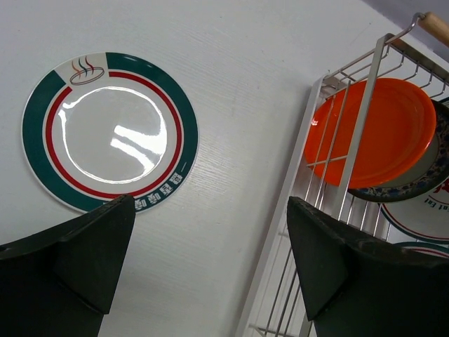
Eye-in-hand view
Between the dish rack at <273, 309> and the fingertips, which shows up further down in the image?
In the image, the dish rack at <273, 309> appears further down.
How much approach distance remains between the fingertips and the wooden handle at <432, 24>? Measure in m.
To be level with the wooden handle at <432, 24>, the gripper must still advance 0.215 meters.
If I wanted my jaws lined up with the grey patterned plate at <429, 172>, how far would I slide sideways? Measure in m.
The side offset from the fingertips to the grey patterned plate at <429, 172> works out to 0.252 meters right.
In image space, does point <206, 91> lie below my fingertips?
No.
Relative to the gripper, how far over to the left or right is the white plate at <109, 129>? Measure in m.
For the fingers to line up with the white plate at <109, 129>, the hand should shift 0.131 meters left.
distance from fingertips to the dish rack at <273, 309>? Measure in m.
Measured at the fingertips, my distance to the dish rack at <273, 309> is 0.304 meters.
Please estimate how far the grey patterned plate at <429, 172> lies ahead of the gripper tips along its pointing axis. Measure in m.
To be level with the grey patterned plate at <429, 172>, the gripper must still advance 0.122 meters.
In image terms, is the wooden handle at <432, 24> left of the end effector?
no
